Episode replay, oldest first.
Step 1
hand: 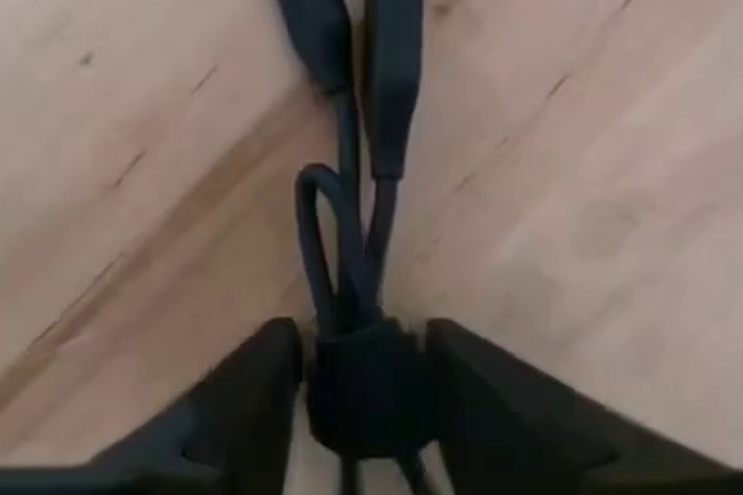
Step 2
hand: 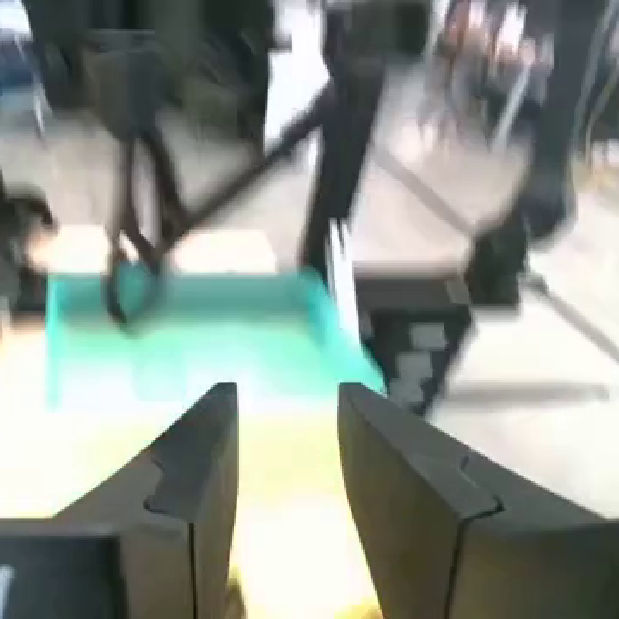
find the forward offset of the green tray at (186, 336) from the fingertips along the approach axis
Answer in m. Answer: 0.417 meters.
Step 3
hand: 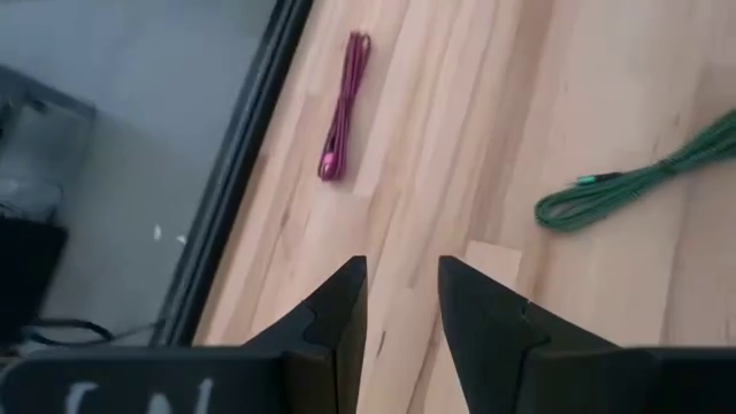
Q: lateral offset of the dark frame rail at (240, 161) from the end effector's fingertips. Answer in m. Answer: 0.155 meters left.
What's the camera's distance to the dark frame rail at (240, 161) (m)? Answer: 0.409 meters.
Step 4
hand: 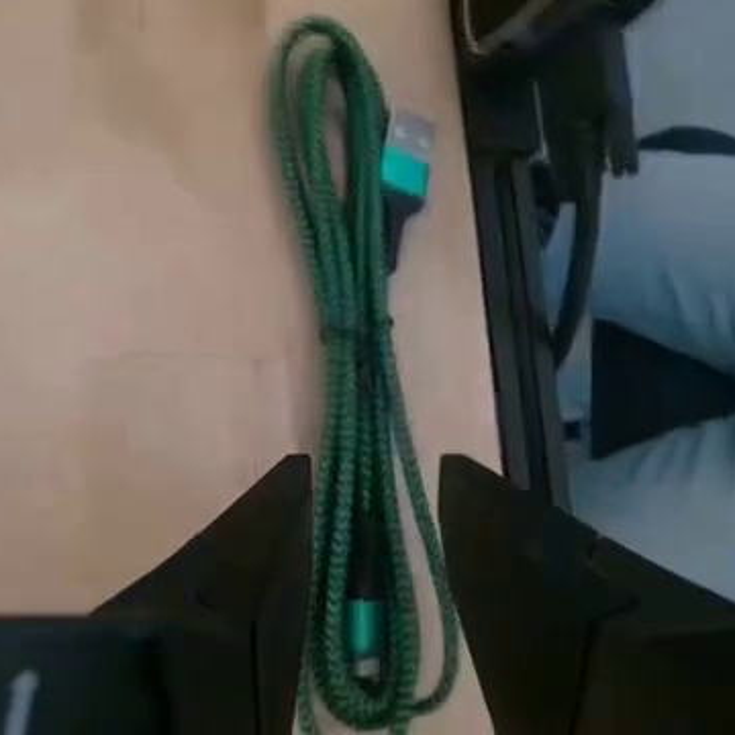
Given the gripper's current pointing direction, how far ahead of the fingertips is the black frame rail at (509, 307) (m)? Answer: 0.078 meters.
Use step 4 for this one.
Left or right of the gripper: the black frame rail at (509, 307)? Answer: Right.
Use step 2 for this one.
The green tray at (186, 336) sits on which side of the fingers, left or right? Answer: Left.
